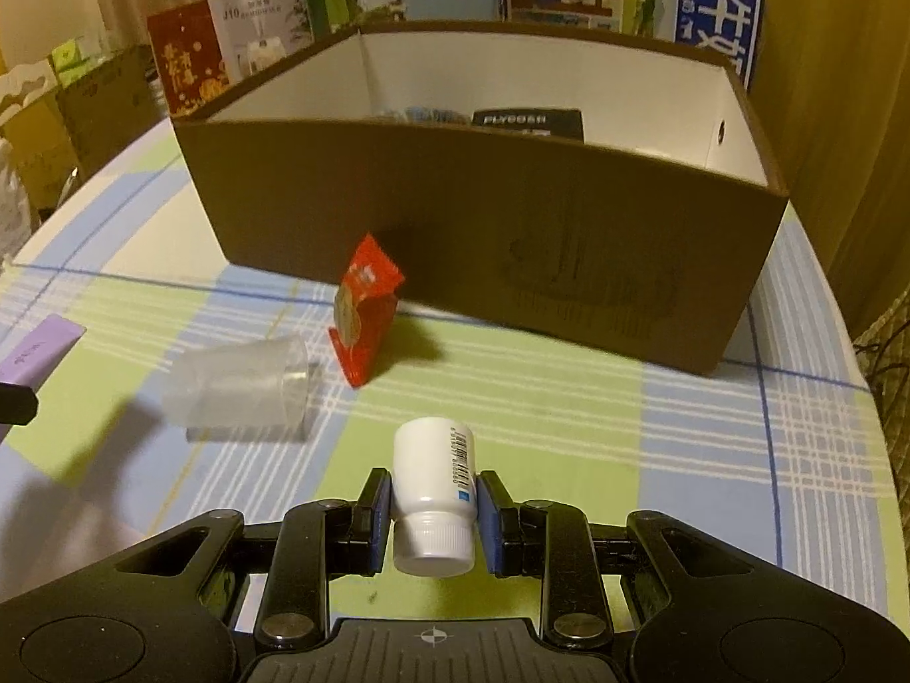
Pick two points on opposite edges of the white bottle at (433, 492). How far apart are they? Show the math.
Physical size: about 4.6 cm
Opposite edges: (431, 417), (436, 577)
Size in the image = sqrt((436 - 431)^2 + (577 - 417)^2) = 160 px
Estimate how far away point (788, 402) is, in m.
0.231
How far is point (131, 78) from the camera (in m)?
1.037
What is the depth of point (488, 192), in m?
0.218
